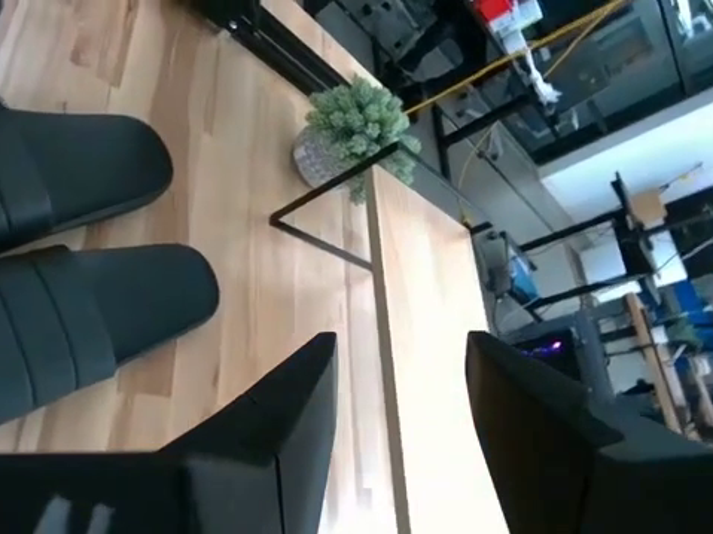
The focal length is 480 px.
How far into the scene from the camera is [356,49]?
3014 mm

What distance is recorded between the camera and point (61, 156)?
0.344 m

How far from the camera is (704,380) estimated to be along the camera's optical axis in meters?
3.075

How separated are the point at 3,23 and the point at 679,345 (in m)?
3.618

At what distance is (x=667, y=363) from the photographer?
9.521 feet

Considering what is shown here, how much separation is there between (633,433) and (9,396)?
0.309 m

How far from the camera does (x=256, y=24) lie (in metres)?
0.617

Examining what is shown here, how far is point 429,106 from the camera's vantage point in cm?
361.9

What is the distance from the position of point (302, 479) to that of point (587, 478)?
0.039m

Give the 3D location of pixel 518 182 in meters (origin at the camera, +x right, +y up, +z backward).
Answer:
(1.652, 0.864, -4.918)

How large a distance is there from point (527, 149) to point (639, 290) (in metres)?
2.770

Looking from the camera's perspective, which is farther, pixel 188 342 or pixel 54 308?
pixel 188 342

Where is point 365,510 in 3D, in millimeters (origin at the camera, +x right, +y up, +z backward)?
(10, -258, -510)

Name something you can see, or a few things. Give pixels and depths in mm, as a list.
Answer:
- shelf [429,342]: 431 mm

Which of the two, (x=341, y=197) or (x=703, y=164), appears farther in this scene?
(x=703, y=164)

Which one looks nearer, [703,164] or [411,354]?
[411,354]

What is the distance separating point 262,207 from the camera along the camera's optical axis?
1.787ft

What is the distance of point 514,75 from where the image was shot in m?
2.719
